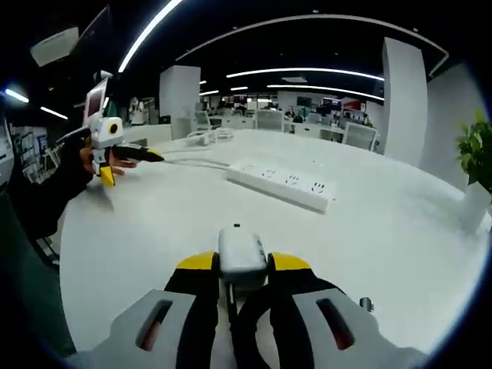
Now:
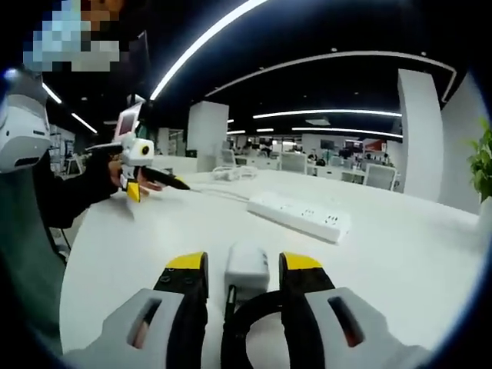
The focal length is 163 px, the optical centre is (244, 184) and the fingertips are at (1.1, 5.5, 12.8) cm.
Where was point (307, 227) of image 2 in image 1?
[293, 195]
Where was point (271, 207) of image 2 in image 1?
[253, 175]
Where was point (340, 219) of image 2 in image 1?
[327, 187]
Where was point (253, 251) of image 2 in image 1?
[246, 243]
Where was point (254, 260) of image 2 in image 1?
[249, 253]
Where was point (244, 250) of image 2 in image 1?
[236, 242]
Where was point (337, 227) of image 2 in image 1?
[324, 196]
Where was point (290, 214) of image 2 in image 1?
[273, 181]
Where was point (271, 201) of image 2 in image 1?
[252, 168]
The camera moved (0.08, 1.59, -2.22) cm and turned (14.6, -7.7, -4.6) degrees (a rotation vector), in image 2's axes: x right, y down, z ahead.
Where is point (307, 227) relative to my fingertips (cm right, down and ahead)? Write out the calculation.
Same point in image 1: (293, 195)
Lens distortion: too large to triangulate
Depth by eye: about 25.8 cm
Right of the camera: about 10.8 cm
Down from the camera: about 7.3 cm
Offset = (right, down, depth) - fingertips = (10.8, 7.3, 25.8) - (1.1, 5.5, 12.8) = (9.7, 1.8, 13.0) cm
Between the fingers? no
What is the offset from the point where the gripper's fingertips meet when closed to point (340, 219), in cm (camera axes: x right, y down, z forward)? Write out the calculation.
Same point in image 1: (327, 187)
Lens distortion: too large to triangulate
Depth by eye: about 23.0 cm
Right of the camera: about 15.8 cm
Down from the camera: about 5.7 cm
Offset = (right, down, depth) - fingertips = (15.8, 5.7, 23.0) - (1.1, 5.5, 12.8) = (14.7, 0.2, 10.2) cm
Between the fingers? no
